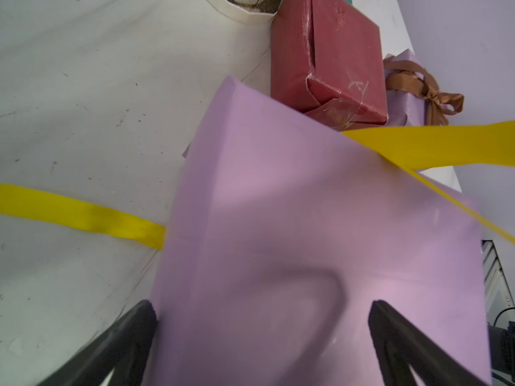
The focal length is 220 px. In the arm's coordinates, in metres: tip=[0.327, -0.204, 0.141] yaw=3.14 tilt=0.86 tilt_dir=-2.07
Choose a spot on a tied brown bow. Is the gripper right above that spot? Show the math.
Tied brown bow: pixel (429, 94)
Spot straight below the gripper: (266, 312)
Gap right in the picture ≈ 0.301 m
Gap up in the picture ≈ 0.236 m
Picture right, in the arm's axes = (cos(yaw), sin(yaw)) = (cos(3.14), sin(3.14)) = (-1.000, 0.002)
Picture up, in the arm's axes = (-sin(yaw), cos(yaw)) = (-0.002, -1.000)
Move = gap right × picture right + gap up × picture up = 0.301 × (-1.000, 0.002) + 0.236 × (-0.002, -1.000) = (-0.301, -0.235) m
New position = tip + move = (0.327, -0.204) + (-0.301, -0.235) = (0.026, -0.439) m
Distance to move = √((-0.301)² + (-0.235)²) = 0.382 m
Lined up (within 0.02 m)? 0.382 ≥ 0.02, so no
